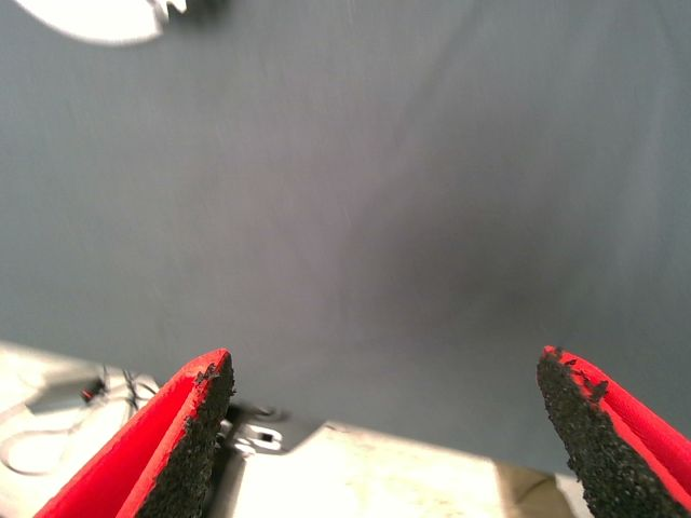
farther from lens, pixel x=475, y=447 or pixel x=186, y=79 - Pixel x=475, y=447.
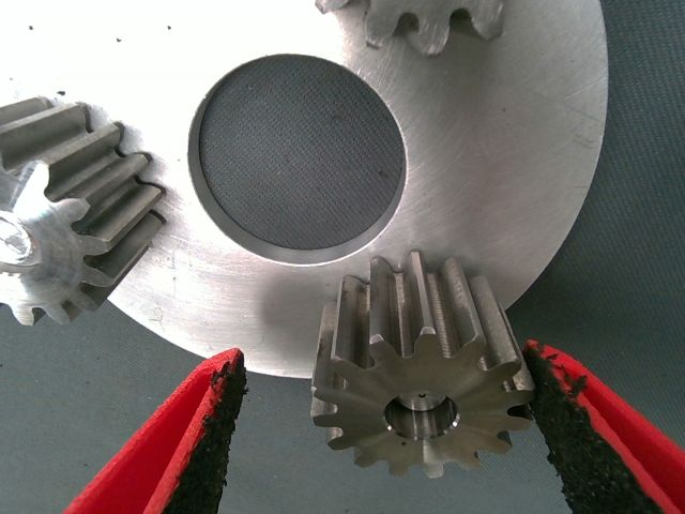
farther from lens, pixel x=197, y=293 or pixel x=133, y=207 - Pixel x=197, y=293.
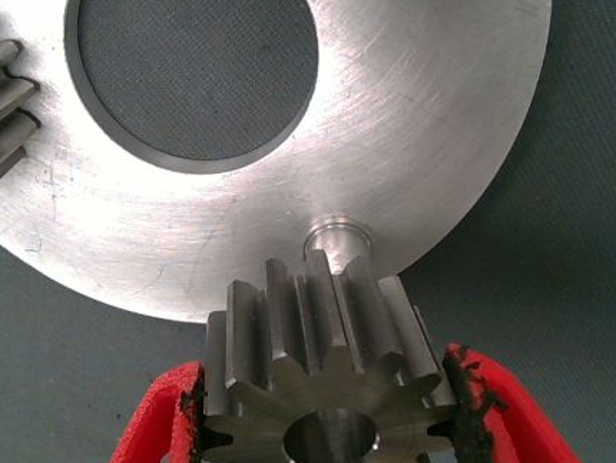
farther from lens, pixel x=106, y=70 or pixel x=6, y=407 - Pixel x=6, y=407.
